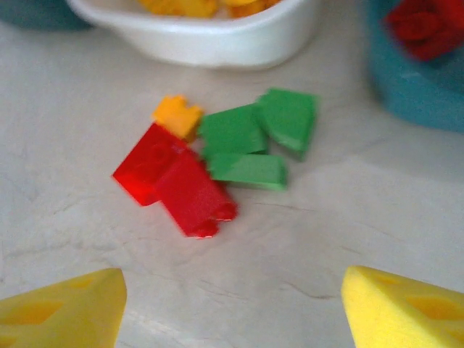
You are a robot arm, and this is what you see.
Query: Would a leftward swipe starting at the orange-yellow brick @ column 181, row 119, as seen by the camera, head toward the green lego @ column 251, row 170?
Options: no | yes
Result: no
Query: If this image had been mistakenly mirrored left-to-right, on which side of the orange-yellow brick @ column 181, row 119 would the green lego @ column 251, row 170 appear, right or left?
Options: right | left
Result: left
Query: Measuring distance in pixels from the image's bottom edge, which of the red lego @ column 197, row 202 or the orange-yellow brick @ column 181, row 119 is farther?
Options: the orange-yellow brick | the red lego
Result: the orange-yellow brick
